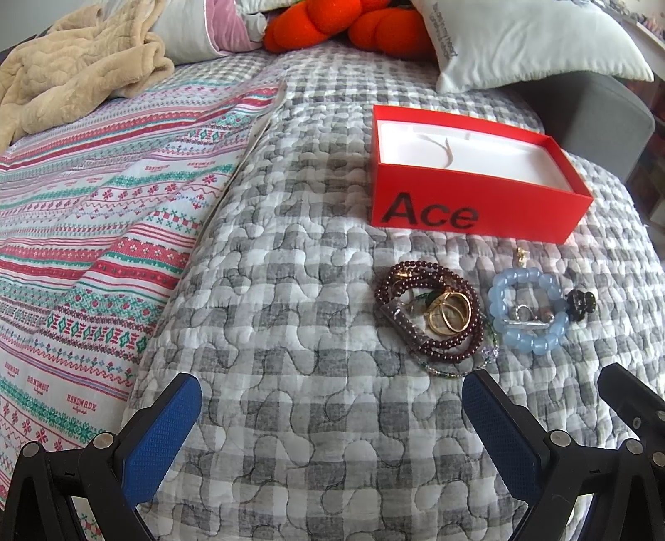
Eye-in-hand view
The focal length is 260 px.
Looking through the camera, the surface at (304, 105) is about 0.358 meters away.
The real-world distance between the surface at (334, 22) and the surface at (295, 98) is approximately 0.322 meters.
Judging by eye, the surface at (590, 316) is 0.178 meters from the camera.
Checking the surface at (505, 271) against the surface at (105, 136), the farther from the camera turns out to be the surface at (105, 136).
Between the surface at (593, 299) and the surface at (334, 22), the object deeper in the scene is the surface at (334, 22).
